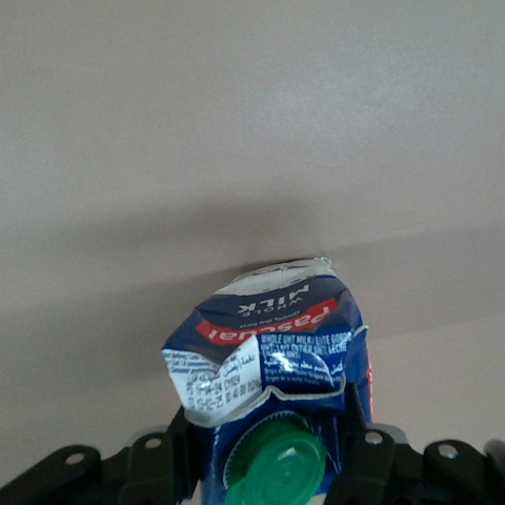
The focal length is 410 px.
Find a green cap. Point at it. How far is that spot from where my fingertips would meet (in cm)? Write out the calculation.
Where the fingertips would meet: at (273, 402), depth ≈ 16.4 cm
Green cap: at (275, 467), depth ≈ 12.4 cm
Ahead = object depth - fingertip depth = 12.4 - 16.4 = -4.0 cm
Right of the fingertips ≈ 0.3 cm
Down from the fingertips ≈ 0.5 cm
Distance = sqrt(ahead^2 + right^2 + down^2) = sqrt((-4.0)^2 + 0.3^2 + 0.5^2) = 4.0 cm
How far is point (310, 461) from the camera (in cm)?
12.6
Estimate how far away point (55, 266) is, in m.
0.314
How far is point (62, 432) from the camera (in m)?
0.346
